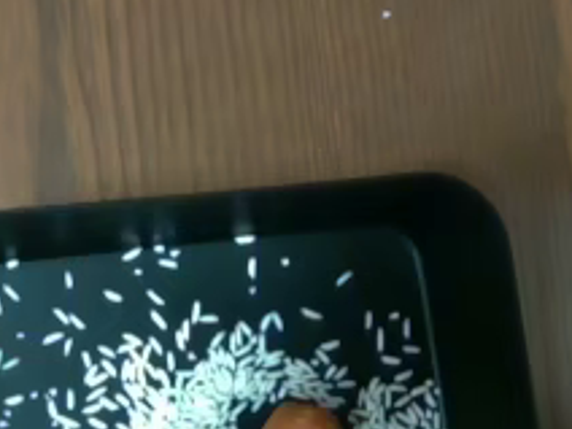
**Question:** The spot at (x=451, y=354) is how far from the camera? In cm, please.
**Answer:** ~30.2 cm.

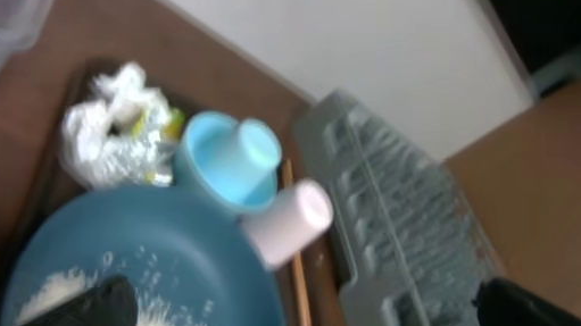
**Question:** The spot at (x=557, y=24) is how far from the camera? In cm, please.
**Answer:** ~78.1 cm.

